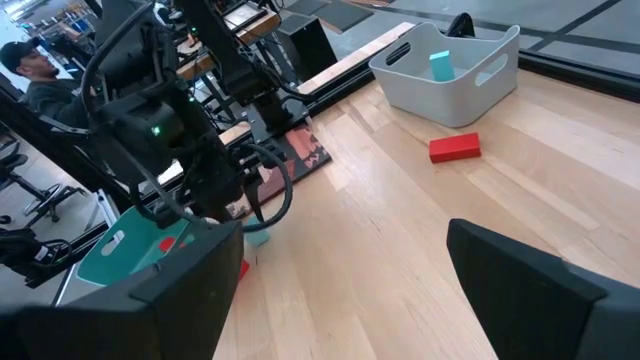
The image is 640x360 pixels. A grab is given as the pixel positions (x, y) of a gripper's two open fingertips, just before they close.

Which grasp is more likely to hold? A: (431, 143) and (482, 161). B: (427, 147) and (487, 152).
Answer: B

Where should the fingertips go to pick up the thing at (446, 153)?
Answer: [[422, 156], [489, 144]]

